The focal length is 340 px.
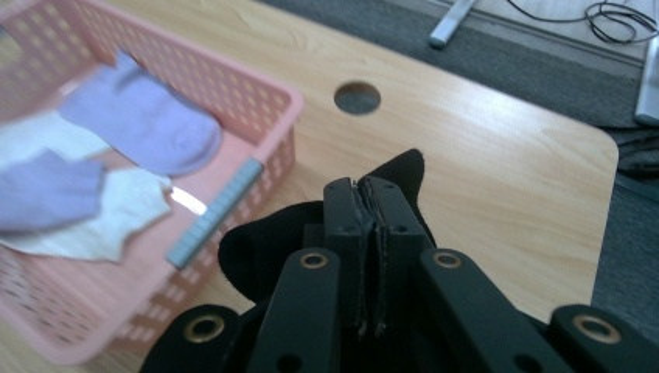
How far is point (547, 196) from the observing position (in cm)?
29.8

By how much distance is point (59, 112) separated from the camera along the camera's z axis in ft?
1.122

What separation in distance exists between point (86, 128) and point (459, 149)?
0.366 m

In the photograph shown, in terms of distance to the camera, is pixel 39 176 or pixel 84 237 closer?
pixel 84 237

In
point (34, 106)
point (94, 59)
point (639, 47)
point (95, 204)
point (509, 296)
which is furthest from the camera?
point (639, 47)

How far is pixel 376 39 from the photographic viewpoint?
134.1 cm

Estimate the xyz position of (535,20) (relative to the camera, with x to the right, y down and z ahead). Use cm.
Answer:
(86.3, -69.2, 139.2)

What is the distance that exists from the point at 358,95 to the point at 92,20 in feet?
0.903

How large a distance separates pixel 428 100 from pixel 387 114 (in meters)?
0.048

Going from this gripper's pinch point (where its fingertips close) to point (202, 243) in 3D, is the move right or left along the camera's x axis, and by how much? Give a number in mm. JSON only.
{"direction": "left", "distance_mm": 82}

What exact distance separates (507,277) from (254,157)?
0.213 m

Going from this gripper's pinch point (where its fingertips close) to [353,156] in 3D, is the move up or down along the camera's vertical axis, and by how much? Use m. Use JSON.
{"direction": "up", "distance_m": 0.038}

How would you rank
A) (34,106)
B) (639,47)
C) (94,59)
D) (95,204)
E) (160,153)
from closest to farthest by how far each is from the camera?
1. (95,204)
2. (160,153)
3. (34,106)
4. (94,59)
5. (639,47)

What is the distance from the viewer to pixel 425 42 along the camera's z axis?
1.331 metres

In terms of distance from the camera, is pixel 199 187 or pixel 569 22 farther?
pixel 569 22

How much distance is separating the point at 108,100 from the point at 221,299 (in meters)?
0.242

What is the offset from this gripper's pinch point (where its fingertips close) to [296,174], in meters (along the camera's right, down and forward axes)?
(-0.038, -0.020, 0.197)

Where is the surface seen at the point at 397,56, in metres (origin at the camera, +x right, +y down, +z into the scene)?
(0.079, -0.150, 0.387)

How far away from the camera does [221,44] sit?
1.314 feet

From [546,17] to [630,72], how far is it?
1.253 feet

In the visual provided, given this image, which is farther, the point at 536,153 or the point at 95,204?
the point at 536,153

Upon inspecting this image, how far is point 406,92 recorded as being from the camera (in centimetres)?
36.0

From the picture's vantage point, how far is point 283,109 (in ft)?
0.873

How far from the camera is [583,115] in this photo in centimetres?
114.5

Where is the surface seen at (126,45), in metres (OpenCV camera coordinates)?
(-0.198, -0.139, 0.329)

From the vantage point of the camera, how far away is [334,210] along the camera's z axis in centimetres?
9.0

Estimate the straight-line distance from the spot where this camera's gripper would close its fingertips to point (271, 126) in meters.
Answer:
0.200
